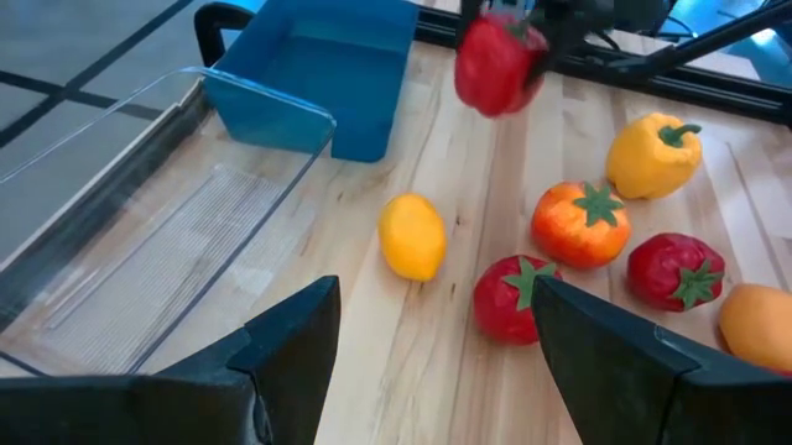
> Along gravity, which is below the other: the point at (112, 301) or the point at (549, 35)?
The point at (112, 301)
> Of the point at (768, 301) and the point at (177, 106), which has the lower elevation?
The point at (177, 106)
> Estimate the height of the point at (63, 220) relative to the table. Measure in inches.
0.6 in
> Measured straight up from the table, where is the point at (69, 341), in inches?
0.0 in
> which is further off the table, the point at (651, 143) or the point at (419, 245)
The point at (651, 143)
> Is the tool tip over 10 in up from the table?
No
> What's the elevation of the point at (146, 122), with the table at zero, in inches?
0.9 in
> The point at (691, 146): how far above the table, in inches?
2.8 in
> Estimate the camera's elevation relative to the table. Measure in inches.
11.8 in
